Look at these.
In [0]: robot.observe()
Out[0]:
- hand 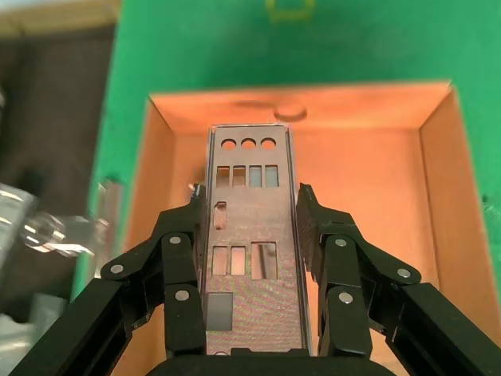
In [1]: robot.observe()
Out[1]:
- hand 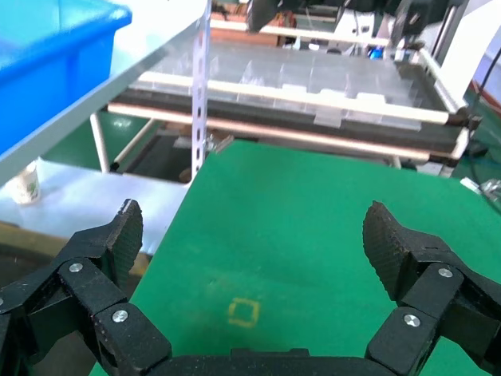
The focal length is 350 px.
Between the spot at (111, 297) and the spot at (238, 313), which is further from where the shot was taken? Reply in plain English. The spot at (238, 313) is more distant.
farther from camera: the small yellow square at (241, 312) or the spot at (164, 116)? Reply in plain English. Farther: the spot at (164, 116)
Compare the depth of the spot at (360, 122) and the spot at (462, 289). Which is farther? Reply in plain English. The spot at (360, 122), I'd say.
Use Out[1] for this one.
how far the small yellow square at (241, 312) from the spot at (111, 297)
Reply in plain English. They're about 0.406 m apart.
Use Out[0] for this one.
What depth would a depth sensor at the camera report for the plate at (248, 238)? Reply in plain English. Its depth is about 0.155 m.
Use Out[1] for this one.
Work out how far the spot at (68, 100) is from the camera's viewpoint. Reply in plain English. The depth is 0.266 m.
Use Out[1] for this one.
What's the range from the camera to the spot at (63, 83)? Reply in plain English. It's roughly 0.250 m from the lens.
